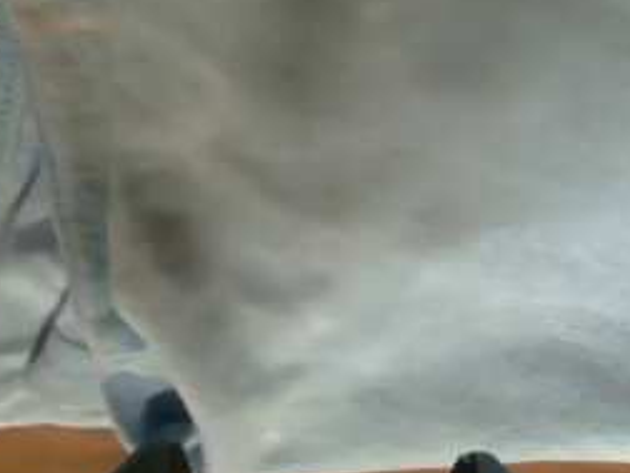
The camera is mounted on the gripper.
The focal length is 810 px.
Seen from the camera, the surface at <111, 206> lies at a depth of 14.4 centimetres.
Between the surface at <228, 331> and the surface at <103, 6>, the object deeper in the scene is the surface at <228, 331>.
The camera is separated from the surface at <583, 171> by 13.0 centimetres.
The range from the camera to the surface at <416, 161> is 13.0 centimetres.
